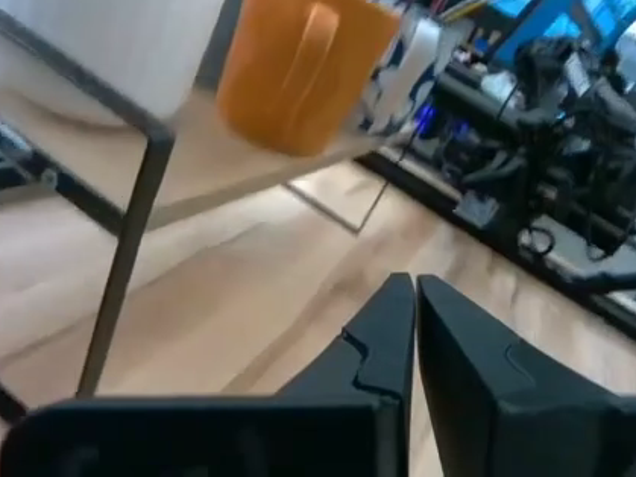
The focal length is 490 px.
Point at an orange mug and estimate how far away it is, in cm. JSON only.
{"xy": [313, 35], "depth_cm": 22.9}
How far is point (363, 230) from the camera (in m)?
0.47
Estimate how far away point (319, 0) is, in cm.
23.5
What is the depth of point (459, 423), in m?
0.07
